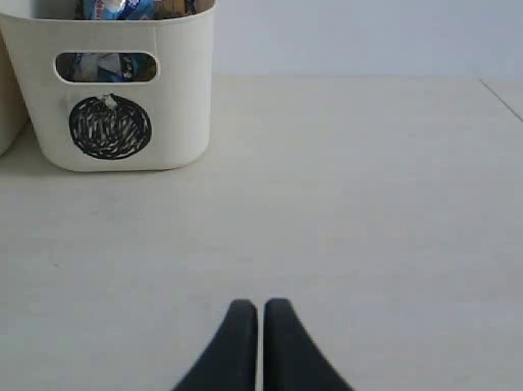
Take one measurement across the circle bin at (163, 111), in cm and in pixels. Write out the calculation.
Actual size ≈ 15.7 cm
Edge pixels: (16, 74), (211, 74)
Size in pixels = 211 − 16 = 195 px
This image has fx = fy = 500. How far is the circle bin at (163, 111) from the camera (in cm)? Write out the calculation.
Distance from the camera = focal length × actual size / size in pixels = 500 × 15.7 / 195 = 40.3 cm
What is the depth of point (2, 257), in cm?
37.2
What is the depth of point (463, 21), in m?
0.631
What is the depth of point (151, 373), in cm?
29.7
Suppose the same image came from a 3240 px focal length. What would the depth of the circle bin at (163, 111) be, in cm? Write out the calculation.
Distance from the camera = focal length × actual size / size in pixels = 3240 × 15.7 / 195 = 260.9 cm
